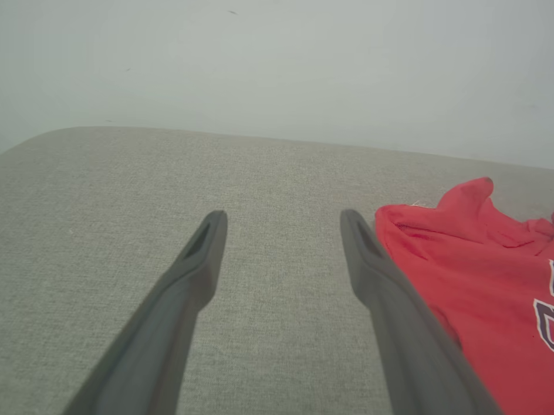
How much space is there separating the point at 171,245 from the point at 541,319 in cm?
29.9

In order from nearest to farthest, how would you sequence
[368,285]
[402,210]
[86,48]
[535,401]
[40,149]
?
1. [368,285]
2. [535,401]
3. [402,210]
4. [40,149]
5. [86,48]

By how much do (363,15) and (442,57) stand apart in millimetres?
177

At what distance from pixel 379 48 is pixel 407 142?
0.217m

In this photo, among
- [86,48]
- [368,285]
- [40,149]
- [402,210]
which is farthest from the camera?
[86,48]

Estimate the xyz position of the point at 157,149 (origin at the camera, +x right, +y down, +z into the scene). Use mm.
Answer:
(-163, -80, 398)

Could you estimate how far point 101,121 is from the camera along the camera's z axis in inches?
25.01

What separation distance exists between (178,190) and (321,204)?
0.155 m

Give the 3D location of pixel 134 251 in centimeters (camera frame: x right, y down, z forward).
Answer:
(-11.9, 3.6, 24.6)

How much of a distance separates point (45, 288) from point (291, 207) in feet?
0.694

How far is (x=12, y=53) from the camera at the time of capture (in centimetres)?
55.7

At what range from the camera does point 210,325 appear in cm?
20.1

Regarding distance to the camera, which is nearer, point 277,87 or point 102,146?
point 102,146

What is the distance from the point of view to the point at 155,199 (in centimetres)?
30.1

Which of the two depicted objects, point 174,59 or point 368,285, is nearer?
point 368,285

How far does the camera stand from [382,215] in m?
0.269

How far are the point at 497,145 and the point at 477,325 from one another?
0.618 meters

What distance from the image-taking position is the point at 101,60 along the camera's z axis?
0.561 metres

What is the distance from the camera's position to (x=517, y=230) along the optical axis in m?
0.270

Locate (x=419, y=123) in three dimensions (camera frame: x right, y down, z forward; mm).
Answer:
(313, -184, 608)

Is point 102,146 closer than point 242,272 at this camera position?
No

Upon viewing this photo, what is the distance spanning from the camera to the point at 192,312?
74 mm

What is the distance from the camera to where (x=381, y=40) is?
0.515 m
